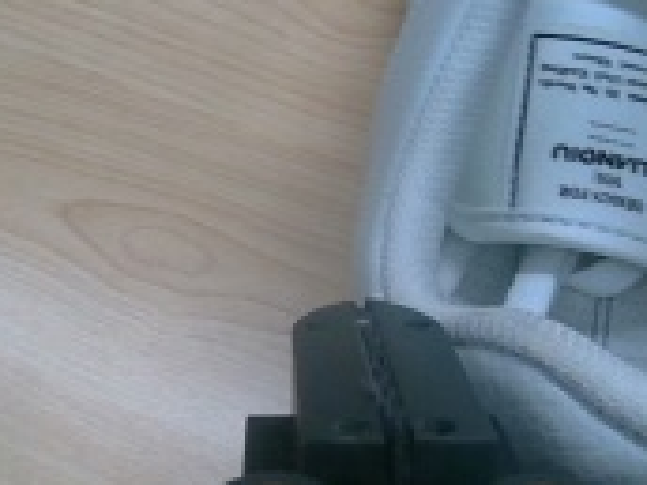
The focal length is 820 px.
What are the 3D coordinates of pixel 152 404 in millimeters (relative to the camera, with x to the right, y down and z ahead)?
(-41, 39, 193)

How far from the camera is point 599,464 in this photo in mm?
90

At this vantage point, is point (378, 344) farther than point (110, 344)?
No

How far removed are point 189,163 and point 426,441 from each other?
16.9 centimetres

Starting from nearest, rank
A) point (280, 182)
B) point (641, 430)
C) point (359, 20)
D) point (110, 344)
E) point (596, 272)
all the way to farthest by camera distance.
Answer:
point (641, 430)
point (596, 272)
point (110, 344)
point (280, 182)
point (359, 20)

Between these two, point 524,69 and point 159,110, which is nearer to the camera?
point 524,69

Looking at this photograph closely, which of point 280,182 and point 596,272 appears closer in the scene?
point 596,272

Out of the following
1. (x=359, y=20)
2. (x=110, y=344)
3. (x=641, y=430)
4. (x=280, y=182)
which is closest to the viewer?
(x=641, y=430)

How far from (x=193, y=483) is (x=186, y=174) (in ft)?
0.293

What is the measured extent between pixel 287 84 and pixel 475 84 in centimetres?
12.1

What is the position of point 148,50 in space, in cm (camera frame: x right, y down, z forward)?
(-5.5, -5.9, 25.9)

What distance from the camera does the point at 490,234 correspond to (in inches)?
6.49

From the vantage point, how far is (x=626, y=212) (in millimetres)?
162

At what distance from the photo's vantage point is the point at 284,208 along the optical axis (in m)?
0.226

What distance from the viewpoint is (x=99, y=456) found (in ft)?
0.607

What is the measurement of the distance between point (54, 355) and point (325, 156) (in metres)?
0.093

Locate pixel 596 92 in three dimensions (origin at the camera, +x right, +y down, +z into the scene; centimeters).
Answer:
(5.5, -3.0, 17.0)

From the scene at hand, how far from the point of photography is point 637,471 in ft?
0.290

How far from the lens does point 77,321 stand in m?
0.205

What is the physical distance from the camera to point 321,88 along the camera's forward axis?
25.1 cm

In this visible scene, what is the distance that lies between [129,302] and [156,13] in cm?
10.7

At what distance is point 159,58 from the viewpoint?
257 mm
